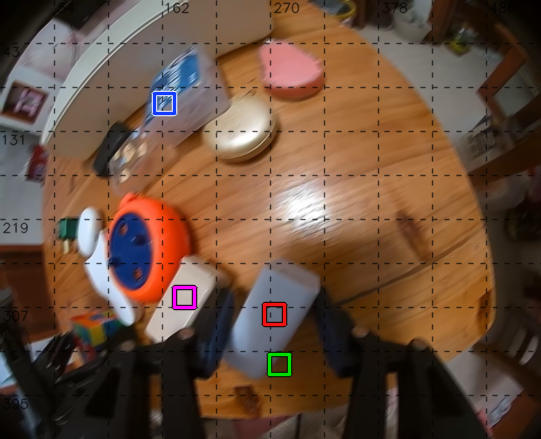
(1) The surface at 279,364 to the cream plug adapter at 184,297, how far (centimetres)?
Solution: about 7.5 cm
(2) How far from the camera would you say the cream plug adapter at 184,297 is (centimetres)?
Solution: about 9.3 cm
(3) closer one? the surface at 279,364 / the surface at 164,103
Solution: the surface at 164,103
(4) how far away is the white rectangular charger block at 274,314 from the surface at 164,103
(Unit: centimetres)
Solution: about 13.0 cm
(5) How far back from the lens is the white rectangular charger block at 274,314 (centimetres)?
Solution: about 8.2 cm
